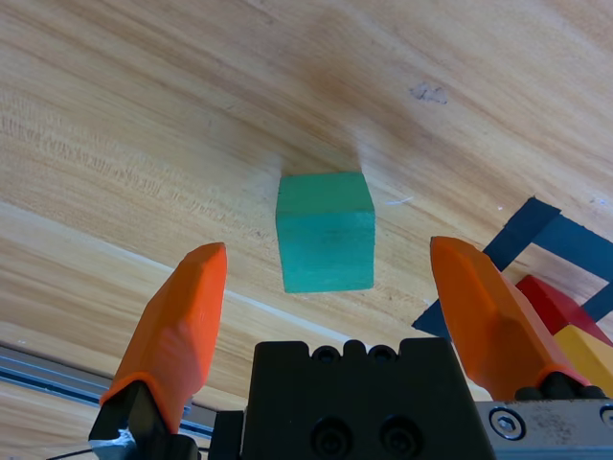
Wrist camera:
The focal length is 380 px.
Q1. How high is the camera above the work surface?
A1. roughly 171 mm

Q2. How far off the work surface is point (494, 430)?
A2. roughly 132 mm

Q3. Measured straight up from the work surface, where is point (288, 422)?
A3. roughly 135 mm

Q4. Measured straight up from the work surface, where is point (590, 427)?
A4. roughly 132 mm

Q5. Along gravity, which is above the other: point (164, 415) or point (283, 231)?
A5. point (164, 415)

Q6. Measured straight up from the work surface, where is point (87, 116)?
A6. roughly 0 mm

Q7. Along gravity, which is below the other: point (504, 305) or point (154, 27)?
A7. point (154, 27)

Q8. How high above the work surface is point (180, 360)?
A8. roughly 107 mm

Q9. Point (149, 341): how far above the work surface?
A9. roughly 110 mm

